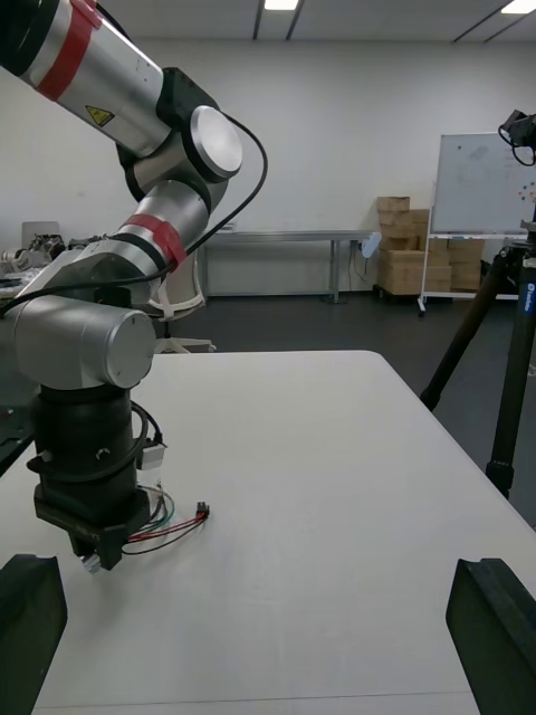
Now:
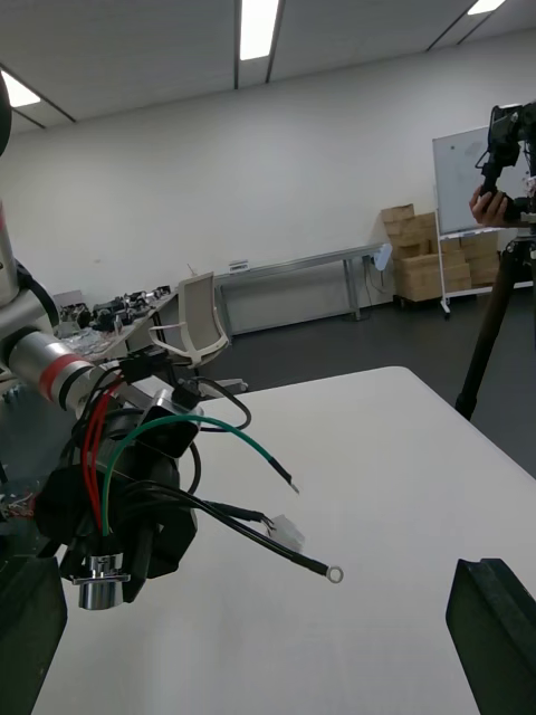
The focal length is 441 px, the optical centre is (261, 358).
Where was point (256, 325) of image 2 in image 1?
[233, 290]
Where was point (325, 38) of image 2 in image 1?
[355, 5]
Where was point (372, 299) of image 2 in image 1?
[352, 285]
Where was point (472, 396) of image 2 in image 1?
[437, 392]
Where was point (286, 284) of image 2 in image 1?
[271, 254]
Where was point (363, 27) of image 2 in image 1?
[396, 1]
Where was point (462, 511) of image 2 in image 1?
[416, 498]
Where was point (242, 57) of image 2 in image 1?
[267, 7]
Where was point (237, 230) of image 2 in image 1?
[230, 190]
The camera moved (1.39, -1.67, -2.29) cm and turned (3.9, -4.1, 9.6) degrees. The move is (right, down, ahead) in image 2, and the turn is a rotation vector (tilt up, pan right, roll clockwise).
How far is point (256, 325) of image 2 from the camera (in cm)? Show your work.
Match in image 1: (233, 290)
Lens distortion: small
With the camera's turn undone = (233, 290) rotated by (-3.9, 4.1, -9.6) degrees = (256, 323)
Parallax in y = 323 - 325 = -2 px, too small to triangulate
Estimated depth: about 558.8 cm
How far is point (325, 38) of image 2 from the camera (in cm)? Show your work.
Match in image 1: (355, 5)
Lens distortion: too large to triangulate
Estimated depth: about 430.2 cm
